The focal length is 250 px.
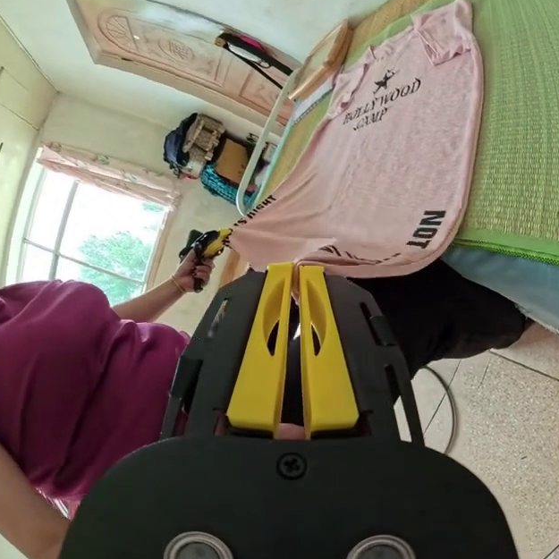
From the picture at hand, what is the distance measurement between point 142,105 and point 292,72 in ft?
6.763

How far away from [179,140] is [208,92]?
1.818 feet

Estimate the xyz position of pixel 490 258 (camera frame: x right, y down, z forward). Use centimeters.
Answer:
(24.1, -2.3, 22.5)

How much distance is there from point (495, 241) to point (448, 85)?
0.333 metres

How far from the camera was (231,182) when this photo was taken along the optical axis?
2579 millimetres

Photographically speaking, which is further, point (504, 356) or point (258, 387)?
point (504, 356)

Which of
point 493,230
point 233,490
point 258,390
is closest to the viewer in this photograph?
point 233,490

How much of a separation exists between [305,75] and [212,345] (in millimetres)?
1397

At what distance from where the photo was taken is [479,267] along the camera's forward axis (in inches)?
9.84

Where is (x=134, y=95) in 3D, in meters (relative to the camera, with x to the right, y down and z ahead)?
(-1.592, -1.958, 2.014)

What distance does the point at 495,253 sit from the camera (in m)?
0.216

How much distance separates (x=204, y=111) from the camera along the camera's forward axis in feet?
7.059

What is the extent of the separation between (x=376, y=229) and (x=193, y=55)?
2.120m

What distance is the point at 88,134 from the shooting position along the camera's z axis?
7.597 feet

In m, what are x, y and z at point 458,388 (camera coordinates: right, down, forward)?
(0.565, 0.353, 0.635)

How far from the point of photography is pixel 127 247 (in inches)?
116.25

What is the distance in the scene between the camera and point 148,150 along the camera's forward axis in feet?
8.680

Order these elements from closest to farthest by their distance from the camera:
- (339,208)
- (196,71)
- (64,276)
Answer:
1. (339,208)
2. (196,71)
3. (64,276)

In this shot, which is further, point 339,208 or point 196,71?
point 196,71

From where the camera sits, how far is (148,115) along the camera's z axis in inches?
95.91

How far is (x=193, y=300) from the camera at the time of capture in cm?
322.5

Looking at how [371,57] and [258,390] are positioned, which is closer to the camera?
[258,390]

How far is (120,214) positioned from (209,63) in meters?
2.176
